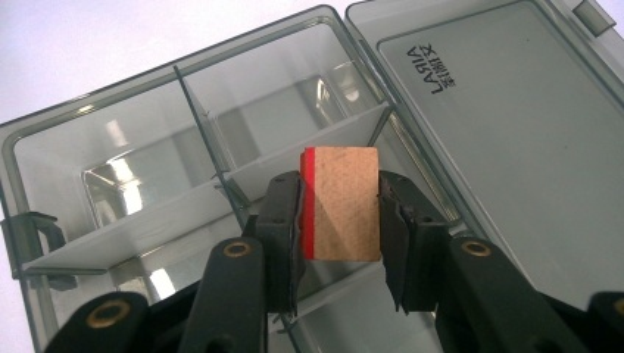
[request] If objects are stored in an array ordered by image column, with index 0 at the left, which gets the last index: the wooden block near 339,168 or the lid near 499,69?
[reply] The lid.
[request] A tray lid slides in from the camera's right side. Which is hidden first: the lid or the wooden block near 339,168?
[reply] The lid.
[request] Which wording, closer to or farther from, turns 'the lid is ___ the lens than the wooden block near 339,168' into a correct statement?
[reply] Farther from.
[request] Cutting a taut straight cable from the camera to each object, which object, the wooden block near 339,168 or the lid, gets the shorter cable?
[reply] The wooden block.
